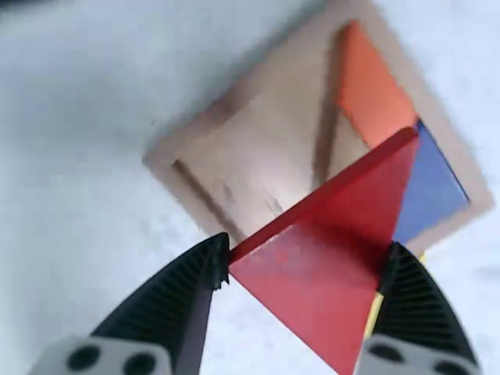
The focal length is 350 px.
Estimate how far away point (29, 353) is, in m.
0.20
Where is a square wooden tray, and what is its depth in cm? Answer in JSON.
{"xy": [235, 109], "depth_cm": 15.4}
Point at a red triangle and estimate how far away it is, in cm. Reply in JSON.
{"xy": [328, 290], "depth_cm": 12.7}
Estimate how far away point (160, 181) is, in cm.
16.4
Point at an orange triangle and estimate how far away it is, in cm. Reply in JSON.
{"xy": [371, 87], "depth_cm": 14.7}
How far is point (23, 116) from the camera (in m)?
0.15
